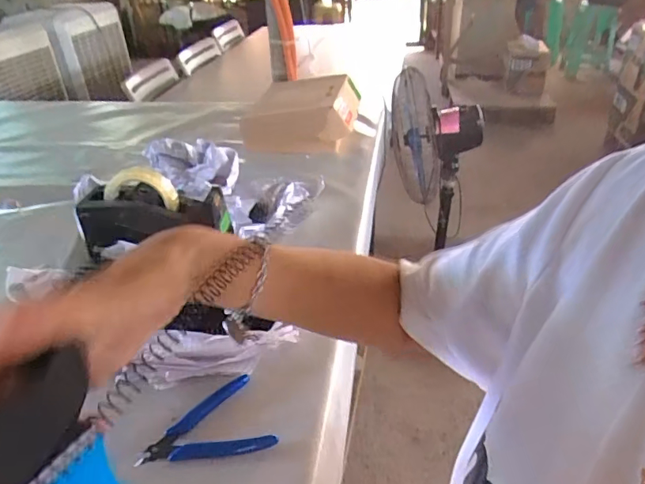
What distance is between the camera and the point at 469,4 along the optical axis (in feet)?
8.398

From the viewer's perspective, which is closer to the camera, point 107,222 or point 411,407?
point 107,222

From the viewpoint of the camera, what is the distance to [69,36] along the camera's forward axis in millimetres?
1837

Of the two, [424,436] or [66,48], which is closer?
[424,436]

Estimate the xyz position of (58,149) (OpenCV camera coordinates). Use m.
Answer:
(-0.573, -0.201, 1.046)

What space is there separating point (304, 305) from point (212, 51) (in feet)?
6.355

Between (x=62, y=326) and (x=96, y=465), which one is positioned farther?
(x=96, y=465)

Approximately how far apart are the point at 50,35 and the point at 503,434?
210.7cm

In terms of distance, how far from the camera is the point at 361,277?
0.374 metres

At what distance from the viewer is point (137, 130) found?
1187 millimetres

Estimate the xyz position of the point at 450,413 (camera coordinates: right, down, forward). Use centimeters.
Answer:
(34.4, 45.9, 129.5)

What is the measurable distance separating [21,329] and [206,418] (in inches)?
12.10

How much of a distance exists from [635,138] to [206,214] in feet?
6.718

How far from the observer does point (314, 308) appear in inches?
14.43

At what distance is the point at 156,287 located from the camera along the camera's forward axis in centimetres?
25.5

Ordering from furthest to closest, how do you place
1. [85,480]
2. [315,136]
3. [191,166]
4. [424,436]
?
[424,436], [315,136], [191,166], [85,480]

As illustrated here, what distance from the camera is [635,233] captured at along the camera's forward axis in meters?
0.237

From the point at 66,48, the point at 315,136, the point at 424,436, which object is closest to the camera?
the point at 315,136

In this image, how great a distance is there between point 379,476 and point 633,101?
6.038 ft

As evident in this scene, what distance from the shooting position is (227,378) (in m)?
0.505

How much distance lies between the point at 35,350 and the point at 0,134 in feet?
3.933

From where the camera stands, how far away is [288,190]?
0.777m

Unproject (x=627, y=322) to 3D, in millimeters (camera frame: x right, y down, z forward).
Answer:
(143, 38, 226)
